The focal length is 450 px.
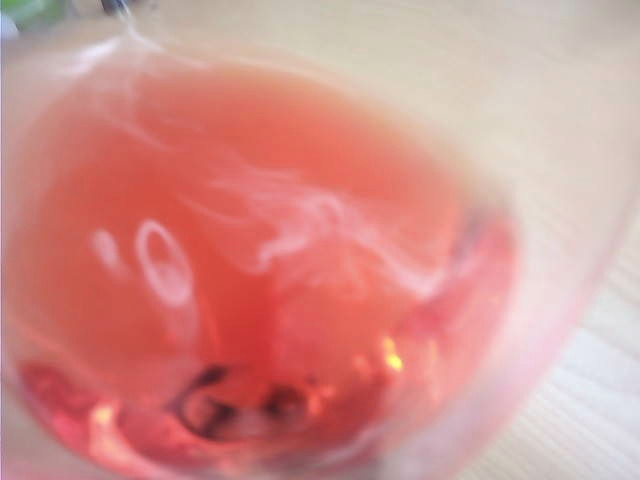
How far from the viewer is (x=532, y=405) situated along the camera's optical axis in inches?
7.41

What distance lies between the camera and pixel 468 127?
30.6 cm

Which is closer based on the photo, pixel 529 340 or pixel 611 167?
pixel 529 340

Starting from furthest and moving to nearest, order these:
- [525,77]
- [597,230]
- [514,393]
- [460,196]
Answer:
1. [525,77]
2. [460,196]
3. [597,230]
4. [514,393]

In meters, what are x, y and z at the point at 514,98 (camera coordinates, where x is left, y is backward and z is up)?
(-0.129, -0.312, 0.096)

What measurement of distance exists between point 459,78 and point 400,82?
0.045 metres

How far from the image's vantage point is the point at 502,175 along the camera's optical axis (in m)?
0.271

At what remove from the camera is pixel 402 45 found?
0.394 m

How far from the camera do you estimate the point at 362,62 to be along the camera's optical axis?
39.4 cm

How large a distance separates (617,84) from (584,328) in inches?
7.19

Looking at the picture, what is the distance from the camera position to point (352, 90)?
36.8 cm

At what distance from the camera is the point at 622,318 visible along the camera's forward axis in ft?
0.660

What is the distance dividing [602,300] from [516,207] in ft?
0.220

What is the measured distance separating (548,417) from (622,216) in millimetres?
115

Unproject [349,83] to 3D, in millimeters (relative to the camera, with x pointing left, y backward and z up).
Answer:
(-20, -377, 128)

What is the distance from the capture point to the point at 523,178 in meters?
0.265

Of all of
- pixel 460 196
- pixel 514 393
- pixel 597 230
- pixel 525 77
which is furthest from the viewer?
pixel 525 77

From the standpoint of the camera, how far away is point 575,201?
9.69 inches

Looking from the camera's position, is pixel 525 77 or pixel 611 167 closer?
pixel 611 167

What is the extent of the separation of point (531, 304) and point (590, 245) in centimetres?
4.6

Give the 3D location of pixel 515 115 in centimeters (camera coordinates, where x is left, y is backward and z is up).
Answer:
(-12.5, -30.1, 8.1)

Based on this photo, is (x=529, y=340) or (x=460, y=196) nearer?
(x=529, y=340)

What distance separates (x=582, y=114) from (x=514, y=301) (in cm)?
14.6
